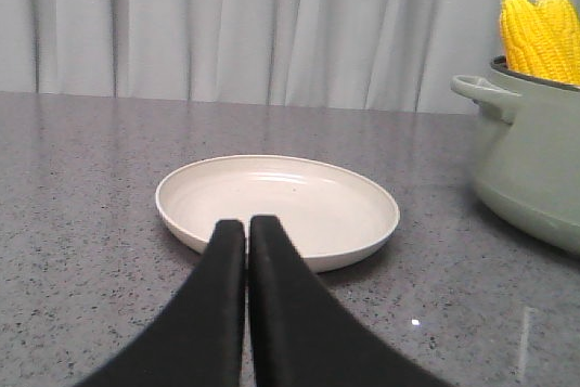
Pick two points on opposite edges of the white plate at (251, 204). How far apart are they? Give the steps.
Real size ~ 19.0 cm
Opposite edges: (157, 189), (393, 229)
Size in pixels = sqrt((393 - 157)**2 + (229 - 189)**2) = 239 px
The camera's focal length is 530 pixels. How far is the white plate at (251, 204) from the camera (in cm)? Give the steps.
Distance = focal length * real size / size in pixels = 530 * 19.0 / 239 = 42.1 cm
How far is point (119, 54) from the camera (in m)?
0.857
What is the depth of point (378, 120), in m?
0.806
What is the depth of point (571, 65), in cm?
47.6
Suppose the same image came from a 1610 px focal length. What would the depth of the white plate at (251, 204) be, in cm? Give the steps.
Distance = focal length * real size / size in pixels = 1610 * 19.0 / 239 = 128.0 cm
